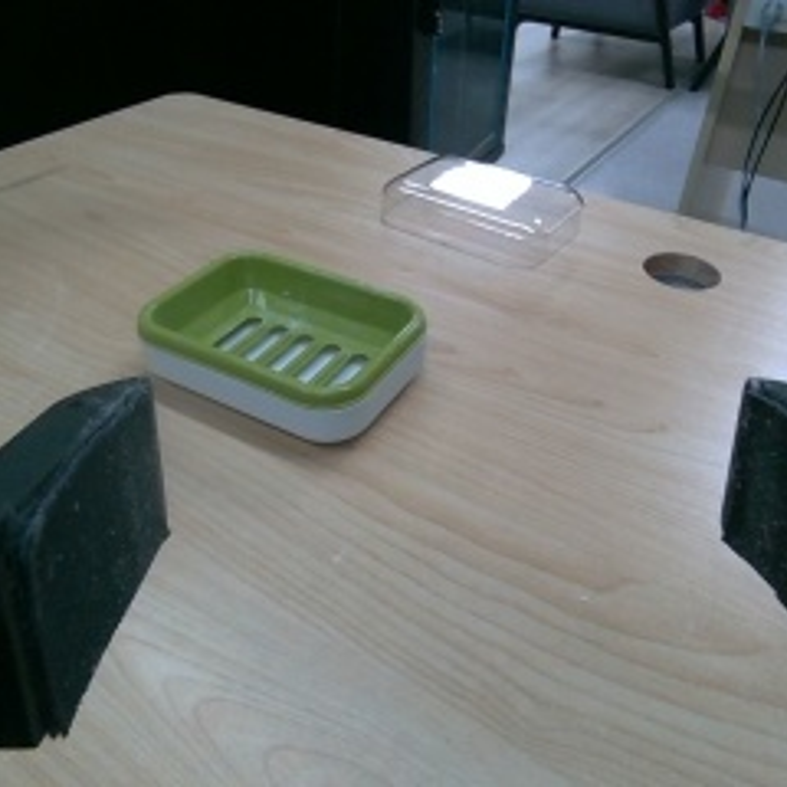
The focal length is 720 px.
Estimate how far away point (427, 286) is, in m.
0.449
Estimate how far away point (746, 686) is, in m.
0.246
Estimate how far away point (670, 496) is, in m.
0.315
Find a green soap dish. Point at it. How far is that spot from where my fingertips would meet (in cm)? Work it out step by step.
Where the fingertips would meet: at (461, 434), depth ≈ 11.2 cm
Green soap dish: at (277, 336), depth ≈ 39.0 cm
Forward = object depth - fingertip depth = 39.0 - 11.2 = 27.8 cm
Right of the fingertips ≈ -7.9 cm
Down from the fingertips ≈ -3.7 cm
Straight-line distance = √(forward² + right² + down²) = √(27.8² + (-7.9)² + (-3.7)²) = 29.1 cm
